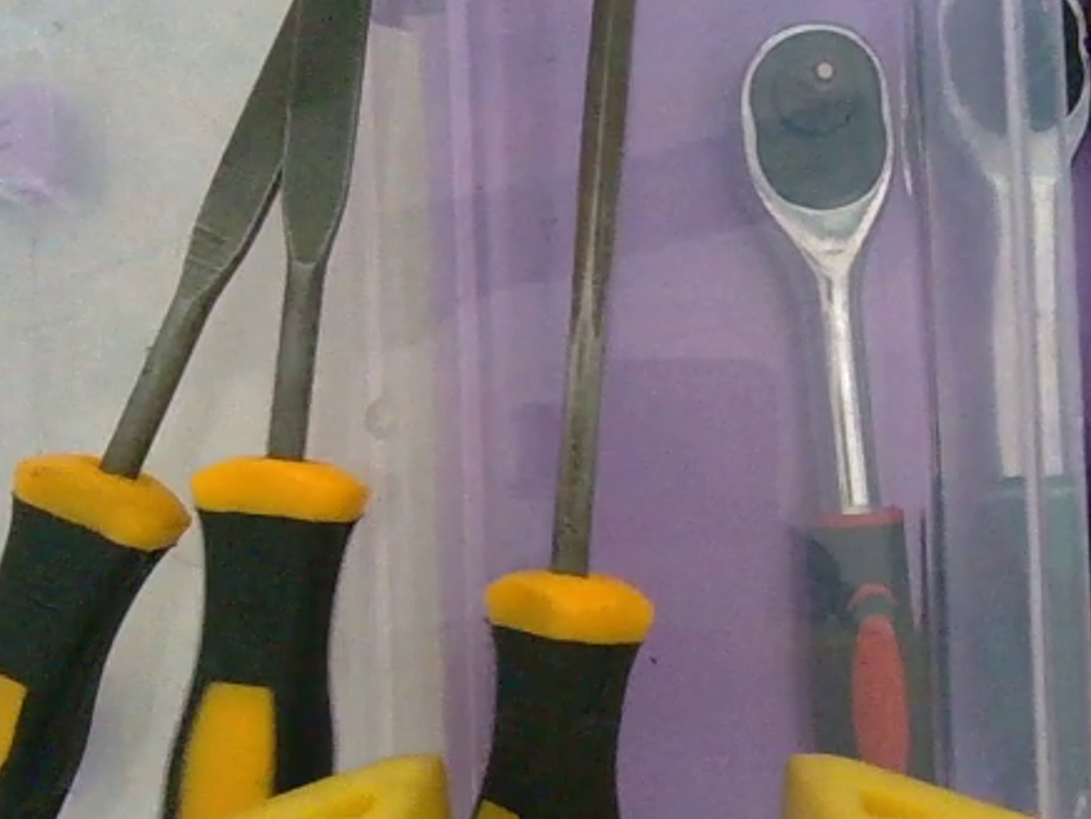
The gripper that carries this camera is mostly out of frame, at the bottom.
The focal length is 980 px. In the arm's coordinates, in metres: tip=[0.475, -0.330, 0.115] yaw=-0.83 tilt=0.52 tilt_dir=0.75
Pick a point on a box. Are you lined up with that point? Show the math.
Box: pixel (697, 335)
Where the gripper would land: (615, 808)
Offset right in the picture ≈ 0.015 m
Offset up in the picture ≈ 0.059 m
Picture right, in the arm's axes = (cos(yaw), sin(yaw)) = (cos(-0.83), sin(-0.83)) = (0.675, -0.738)
Picture up, in the arm's axes = (-sin(yaw), cos(yaw)) = (0.738, 0.675)
Move = offset right * picture right + offset up * picture up = 0.015 * (0.675, -0.738) + 0.059 * (0.738, 0.675) = (0.054, 0.029) m
Goal = tip + move = (0.475, -0.330) + (0.054, 0.029) = (0.529, -0.301) m
Distance to move = sqrt(0.054^2 + 0.029^2) = 0.061 m
Lined up (within 0.02 m)? 0.061 >= 0.02, so no
